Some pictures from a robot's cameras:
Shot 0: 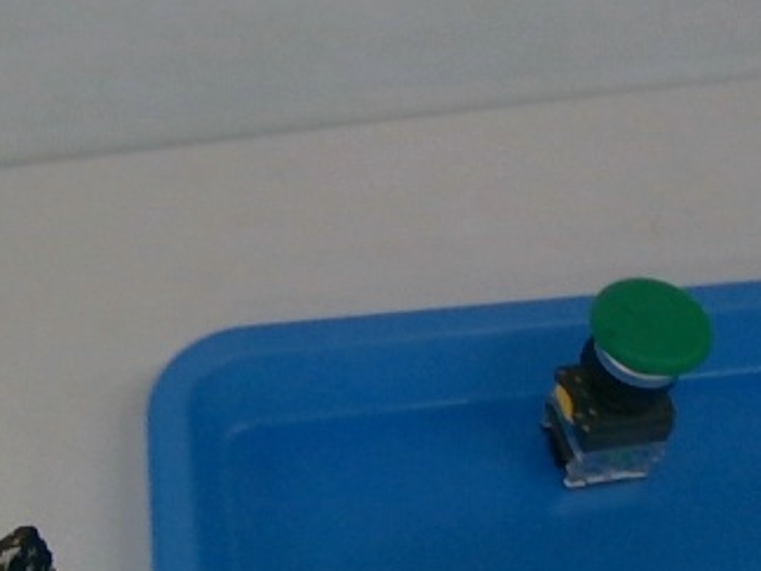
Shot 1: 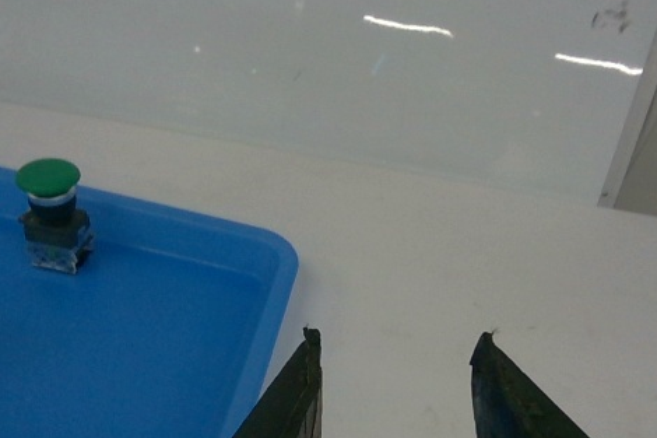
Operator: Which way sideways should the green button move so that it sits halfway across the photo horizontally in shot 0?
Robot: Left
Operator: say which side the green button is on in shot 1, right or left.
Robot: Left
